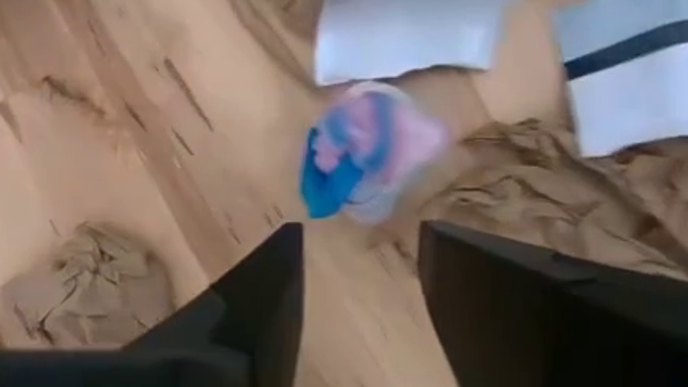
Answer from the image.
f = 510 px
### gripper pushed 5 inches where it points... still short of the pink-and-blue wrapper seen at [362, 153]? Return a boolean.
False

